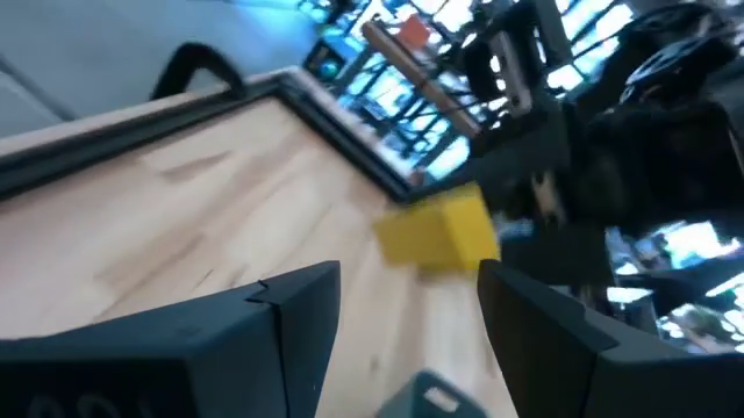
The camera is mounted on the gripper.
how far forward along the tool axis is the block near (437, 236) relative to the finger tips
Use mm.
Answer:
Roughly 37 millimeters
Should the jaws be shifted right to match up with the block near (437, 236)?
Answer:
Yes
